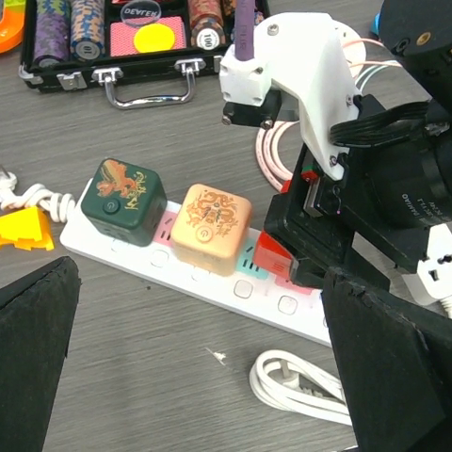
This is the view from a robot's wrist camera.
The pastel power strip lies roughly 23.0 cm from the fingertips.
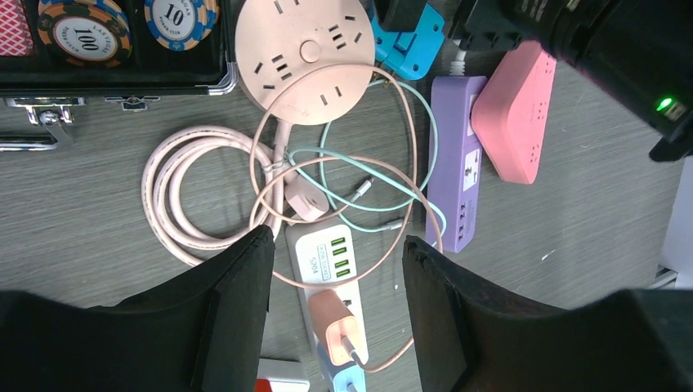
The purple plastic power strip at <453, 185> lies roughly 20.3 cm from the fingertips.
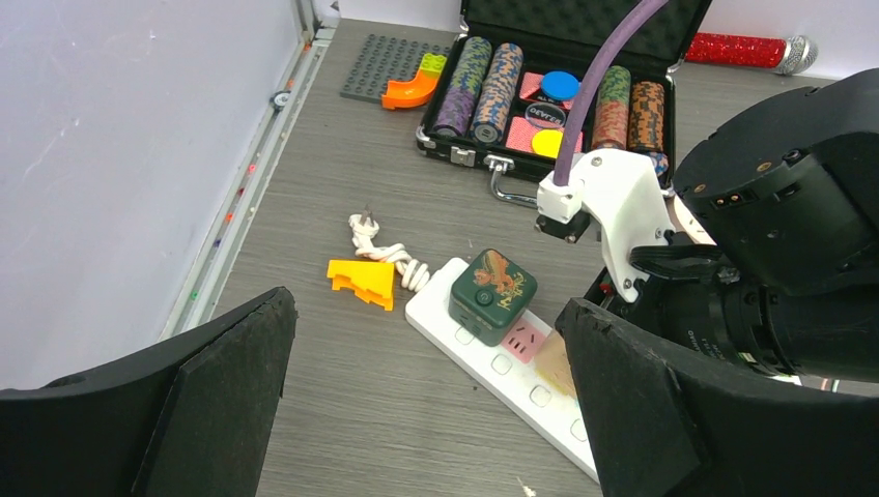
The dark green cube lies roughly 22.6 cm from the fingertips.
